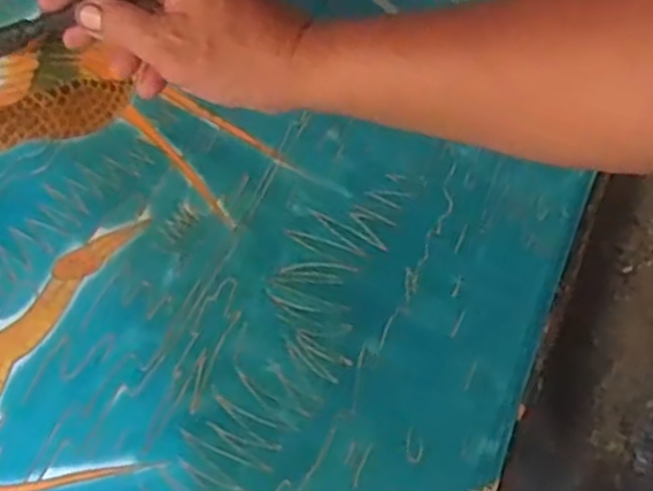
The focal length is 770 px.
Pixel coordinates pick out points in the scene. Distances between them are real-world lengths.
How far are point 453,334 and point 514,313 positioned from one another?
4.9 cm

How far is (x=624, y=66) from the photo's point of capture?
1.077ft

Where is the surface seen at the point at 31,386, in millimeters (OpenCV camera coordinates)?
(-164, 79, 423)

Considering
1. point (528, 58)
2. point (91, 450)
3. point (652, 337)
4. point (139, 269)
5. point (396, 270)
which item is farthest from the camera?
point (652, 337)

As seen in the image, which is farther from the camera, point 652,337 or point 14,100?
point 652,337

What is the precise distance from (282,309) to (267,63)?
0.17 meters

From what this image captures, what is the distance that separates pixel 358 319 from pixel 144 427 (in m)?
0.15

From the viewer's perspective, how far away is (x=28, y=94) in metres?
0.48

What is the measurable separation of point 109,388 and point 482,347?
0.25 m

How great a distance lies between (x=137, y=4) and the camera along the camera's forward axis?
16.11 inches

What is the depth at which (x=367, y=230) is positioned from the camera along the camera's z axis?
531mm

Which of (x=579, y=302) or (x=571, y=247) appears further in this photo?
(x=579, y=302)

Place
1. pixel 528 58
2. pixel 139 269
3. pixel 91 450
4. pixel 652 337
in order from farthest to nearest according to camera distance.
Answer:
pixel 652 337 > pixel 139 269 > pixel 91 450 > pixel 528 58

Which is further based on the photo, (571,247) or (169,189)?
(571,247)

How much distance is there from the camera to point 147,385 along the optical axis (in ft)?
1.47

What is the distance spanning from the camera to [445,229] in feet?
1.81

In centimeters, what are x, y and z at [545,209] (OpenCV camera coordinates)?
(15.9, -2.6, 57.1)

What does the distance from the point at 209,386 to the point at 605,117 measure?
0.26 m

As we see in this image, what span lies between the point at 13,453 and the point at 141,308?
10.7 cm

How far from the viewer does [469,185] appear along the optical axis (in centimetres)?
56.5

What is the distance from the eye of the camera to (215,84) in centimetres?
39.3

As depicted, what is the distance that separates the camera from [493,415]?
1.682 feet

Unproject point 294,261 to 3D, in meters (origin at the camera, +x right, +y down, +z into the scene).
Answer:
(-0.021, 0.010, 0.505)
